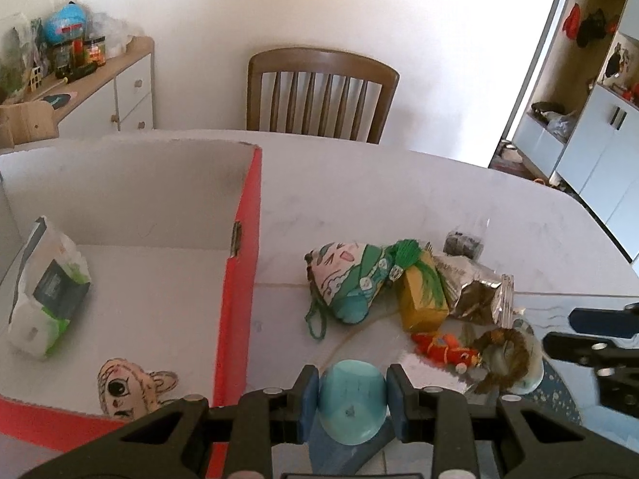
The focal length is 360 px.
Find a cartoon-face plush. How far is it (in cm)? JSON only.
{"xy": [129, 391], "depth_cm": 17.5}
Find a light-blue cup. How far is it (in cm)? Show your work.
Location: (354, 389)
Edge pixels: (352, 359), (352, 445)
Apparent size = 445 - 359 = 86 px
Physical size ≈ 3.6 cm
Depth = focal length · physical size / apparent size = 360 · 3.6 / 86 = 15.1 cm
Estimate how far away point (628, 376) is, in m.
0.13
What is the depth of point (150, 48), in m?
0.76
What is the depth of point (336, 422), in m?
0.14
